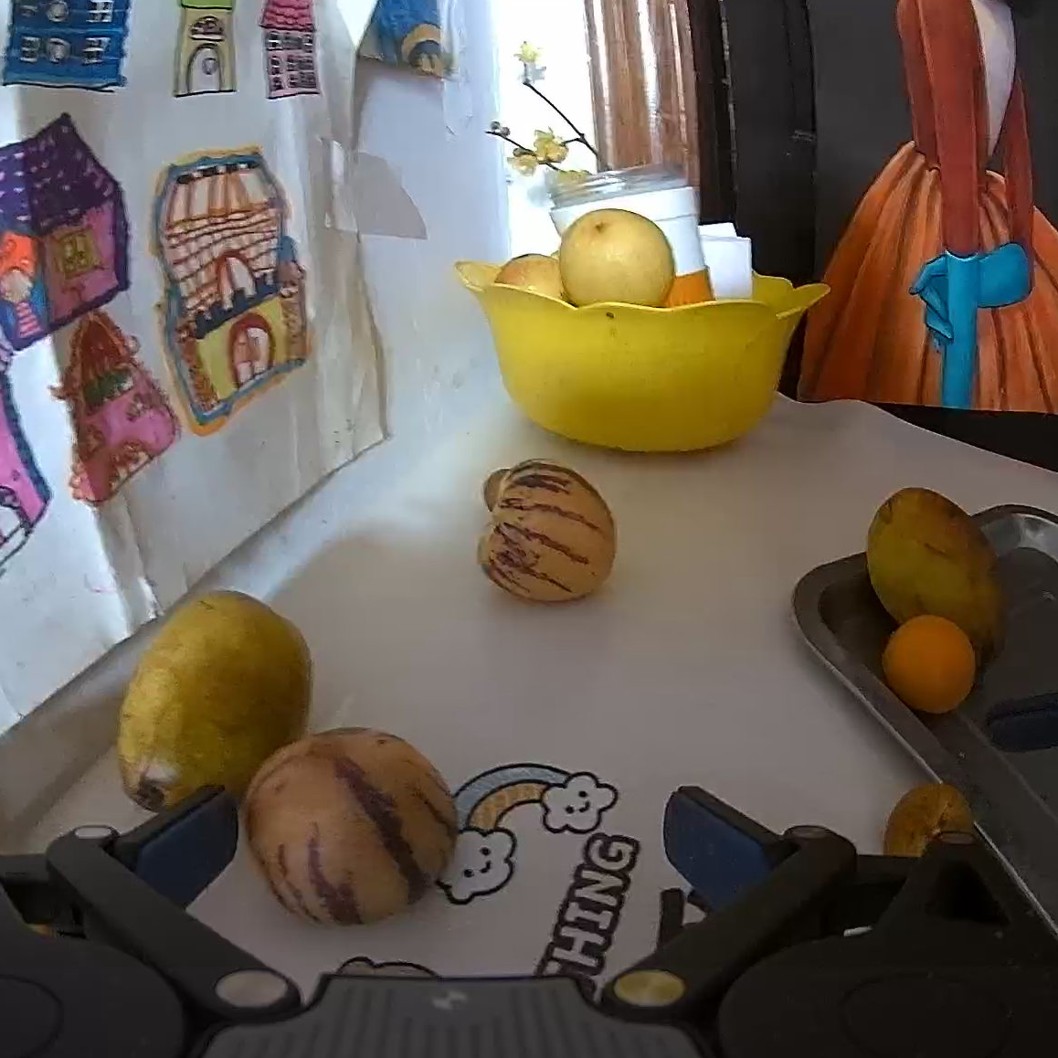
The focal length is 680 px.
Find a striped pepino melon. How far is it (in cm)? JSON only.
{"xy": [351, 824], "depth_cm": 14.1}
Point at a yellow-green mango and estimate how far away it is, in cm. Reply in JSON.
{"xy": [214, 696], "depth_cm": 17.0}
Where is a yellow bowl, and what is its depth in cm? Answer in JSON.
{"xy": [637, 379], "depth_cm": 31.2}
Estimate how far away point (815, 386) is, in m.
0.676
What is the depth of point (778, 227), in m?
0.557
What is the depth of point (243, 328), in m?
0.232
